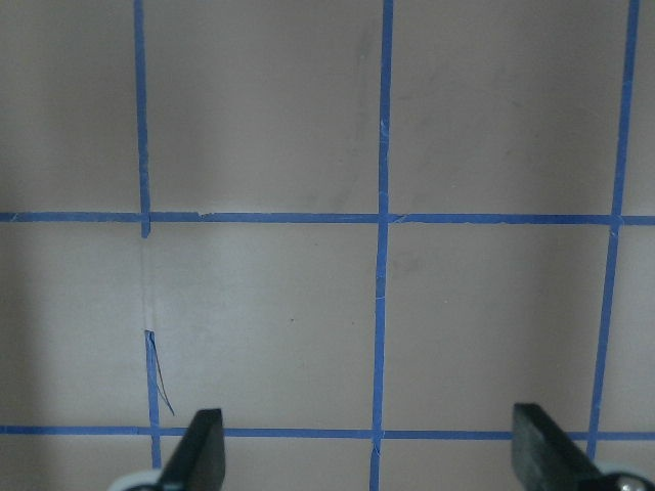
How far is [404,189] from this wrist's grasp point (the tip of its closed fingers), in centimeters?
35.0

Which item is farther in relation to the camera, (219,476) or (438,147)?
(438,147)

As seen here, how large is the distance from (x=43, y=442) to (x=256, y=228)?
34.6 cm

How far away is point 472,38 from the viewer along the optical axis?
46.1 cm

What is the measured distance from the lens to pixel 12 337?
51.4 cm

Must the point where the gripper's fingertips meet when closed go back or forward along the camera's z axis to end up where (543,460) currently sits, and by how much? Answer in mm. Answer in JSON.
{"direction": "back", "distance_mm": 37}

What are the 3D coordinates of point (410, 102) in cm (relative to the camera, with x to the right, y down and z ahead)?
(8.0, -14.1, 47.1)

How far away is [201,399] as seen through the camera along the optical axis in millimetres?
523

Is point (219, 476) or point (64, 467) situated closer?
point (219, 476)

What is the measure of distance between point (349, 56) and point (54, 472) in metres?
0.559

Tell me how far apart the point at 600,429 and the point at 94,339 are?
56.1 cm

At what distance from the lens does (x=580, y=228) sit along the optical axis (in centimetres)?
48.8

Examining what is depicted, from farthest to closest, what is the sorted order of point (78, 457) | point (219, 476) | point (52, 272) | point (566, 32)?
1. point (78, 457)
2. point (52, 272)
3. point (566, 32)
4. point (219, 476)

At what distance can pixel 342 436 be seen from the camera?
1.730 feet

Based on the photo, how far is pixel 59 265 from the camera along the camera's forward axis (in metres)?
0.501

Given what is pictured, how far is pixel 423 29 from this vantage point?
0.460 metres

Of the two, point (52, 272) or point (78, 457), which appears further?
point (78, 457)

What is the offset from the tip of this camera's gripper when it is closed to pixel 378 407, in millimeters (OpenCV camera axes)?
(41, 120, 362)

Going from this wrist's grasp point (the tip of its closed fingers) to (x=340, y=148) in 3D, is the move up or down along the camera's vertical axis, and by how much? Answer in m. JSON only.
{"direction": "up", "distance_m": 0.155}

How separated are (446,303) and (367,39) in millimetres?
278

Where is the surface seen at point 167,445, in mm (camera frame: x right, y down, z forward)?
(-181, 224, 531)

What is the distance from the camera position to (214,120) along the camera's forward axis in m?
0.476

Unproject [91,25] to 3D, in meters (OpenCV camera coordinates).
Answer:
(-0.233, -0.216, 0.463)

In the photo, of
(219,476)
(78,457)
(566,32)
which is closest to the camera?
(219,476)

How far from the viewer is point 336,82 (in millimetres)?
469

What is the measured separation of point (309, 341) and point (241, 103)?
0.255 m

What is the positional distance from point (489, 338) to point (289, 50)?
36.0 centimetres
